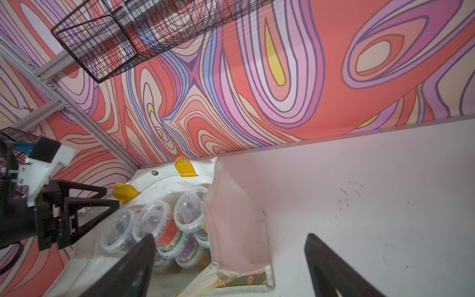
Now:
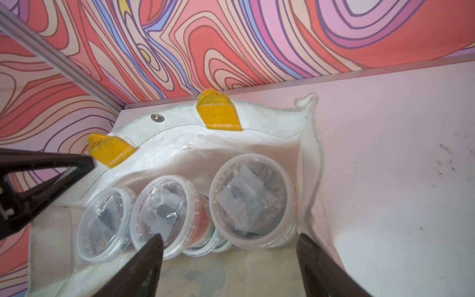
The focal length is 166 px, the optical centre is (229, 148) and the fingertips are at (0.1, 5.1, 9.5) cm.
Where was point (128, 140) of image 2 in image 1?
[136, 187]
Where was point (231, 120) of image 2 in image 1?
[191, 171]
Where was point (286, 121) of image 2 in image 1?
[210, 168]
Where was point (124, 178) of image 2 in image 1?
[131, 207]
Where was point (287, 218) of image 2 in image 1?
[203, 212]
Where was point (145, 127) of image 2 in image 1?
[147, 179]
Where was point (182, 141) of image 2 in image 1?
[168, 188]
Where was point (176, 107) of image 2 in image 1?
[165, 166]
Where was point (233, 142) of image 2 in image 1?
[195, 184]
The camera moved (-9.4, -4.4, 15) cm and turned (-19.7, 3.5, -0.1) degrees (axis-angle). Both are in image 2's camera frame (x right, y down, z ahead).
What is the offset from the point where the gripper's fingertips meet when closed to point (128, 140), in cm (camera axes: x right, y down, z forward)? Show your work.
Match in image 1: (136, 187)
Lens distortion: small, but non-square pixels can throw off triangulation
Depth by eye: about 19.2 cm
Right of the camera = (x - centre x) * depth / focal length = (128 - 229) * 19.2 / 166 = -11.7 cm
Down from the camera = (y - centre y) * depth / focal length = (140 - 148) * 19.2 / 166 = -0.9 cm
From the fingertips = (right, down, depth) - fingertips = (-11.7, -0.9, 19.2) - (0.1, 5.1, 9.5) = (-11.8, -6.0, 9.7) cm
Between the fingers? no
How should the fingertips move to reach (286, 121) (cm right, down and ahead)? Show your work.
Match in image 1: (210, 168)
Lens distortion: small
Corrected for the turn = (210, 168) rotated by (19.7, -3.5, 0.1) degrees = (199, 110)
Disparity in x = 199 - 286 = -87 px
Pixels from centre = 199 - 229 = -30 px
Depth = (focal length * move right - pixels from centre * move ahead) / disparity = (166 * (-9.4) - (-30) * 15) / (-87) = (-1560.4 - (-450)) / (-87) = -1110.4 / (-87) = 12.8 cm
Right of the camera: about 4.4 cm
Down from the camera: about -1.9 cm
From the fingertips = (right, down, depth) - fingertips = (4.4, -1.9, 12.8) - (0.1, 5.1, 9.5) = (4.3, -7.0, 3.3) cm
Between the fingers? no
